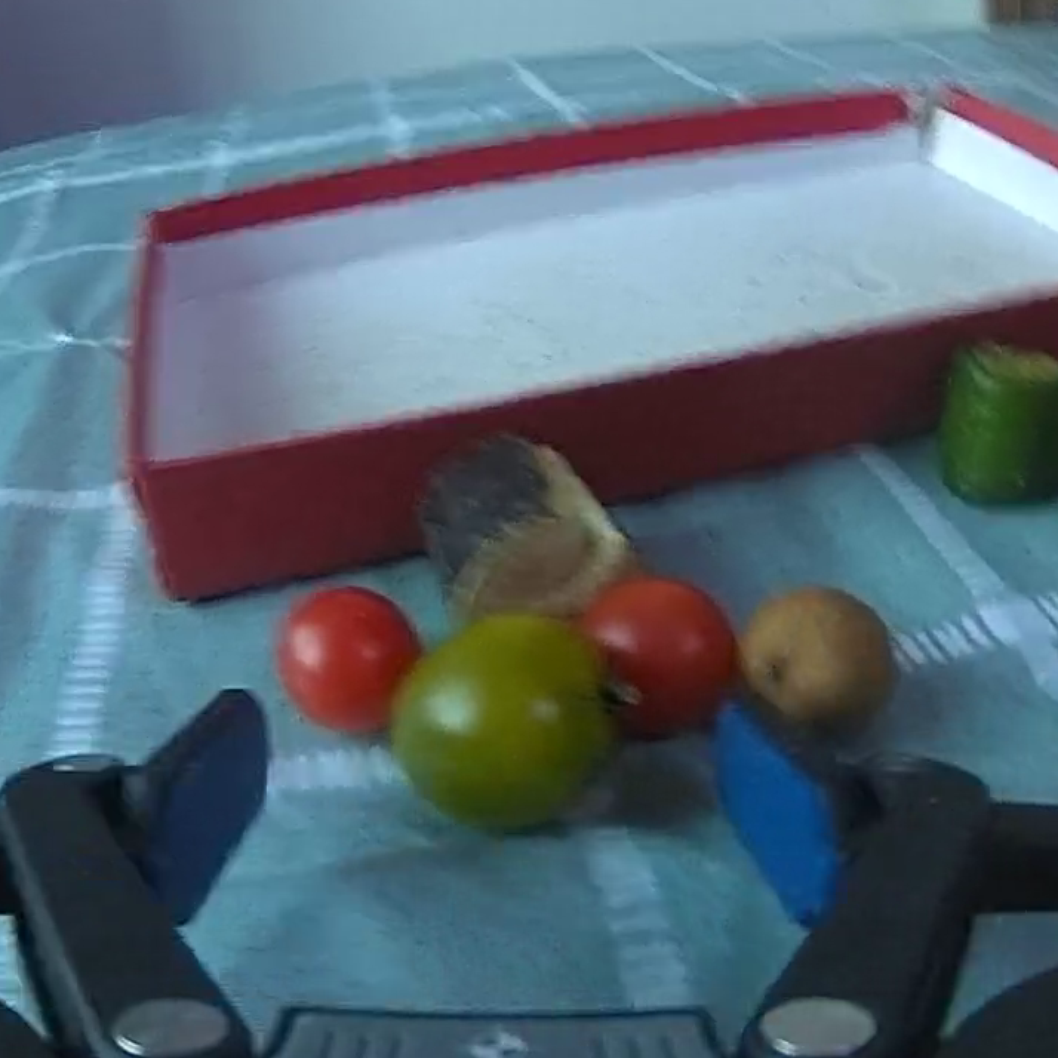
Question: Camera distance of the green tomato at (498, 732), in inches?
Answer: 6.1 inches.

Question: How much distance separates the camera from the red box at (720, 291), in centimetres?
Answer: That's 33.3 centimetres.

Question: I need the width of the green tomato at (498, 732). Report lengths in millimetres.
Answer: Something like 30 millimetres.

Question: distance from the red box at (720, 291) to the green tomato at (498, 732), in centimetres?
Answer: 21.1 centimetres or so.

